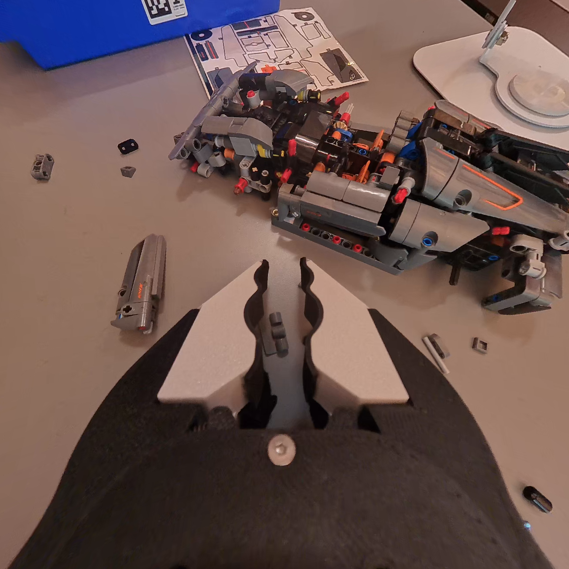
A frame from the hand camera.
Say the depth of the surface at (84, 140). No need to be exact. 21 cm.
Tell me by how much the surface at (170, 78) is farther from the camera than the surface at (311, 268). No need to be exact. 12 cm farther.
How much depth separates the surface at (322, 352) from the surface at (206, 157)? No need to be exact. The surface at (206, 157) is farther by 11 cm.
please estimate depth for the surface at (331, 266)
No need to be exact. Close to 17 cm.
Work out how far the surface at (263, 142) is from the camera's viewpoint. No need to be exact. It's roughly 15 cm from the lens.
Can you estimate how far the surface at (322, 352) is from the surface at (170, 78)? No need to be exact. Just about 31 cm.
